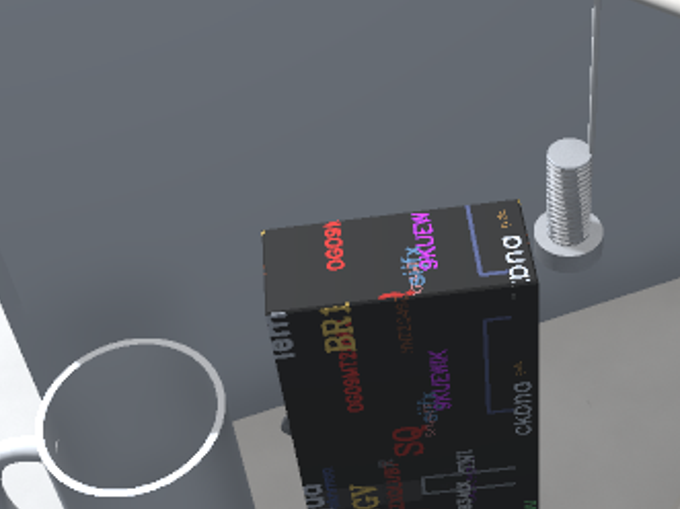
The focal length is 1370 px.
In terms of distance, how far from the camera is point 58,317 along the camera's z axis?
0.57 metres

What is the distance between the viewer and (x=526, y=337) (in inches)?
18.23

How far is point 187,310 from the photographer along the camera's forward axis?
59.7 centimetres

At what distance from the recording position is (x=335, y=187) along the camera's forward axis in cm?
57.3

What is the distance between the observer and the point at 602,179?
62.2 cm

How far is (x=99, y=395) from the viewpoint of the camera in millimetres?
564

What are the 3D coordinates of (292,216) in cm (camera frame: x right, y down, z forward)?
(-2.0, -1.6, 57.6)

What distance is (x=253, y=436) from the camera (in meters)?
0.65

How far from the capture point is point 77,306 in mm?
574

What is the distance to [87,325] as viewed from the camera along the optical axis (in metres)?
0.58
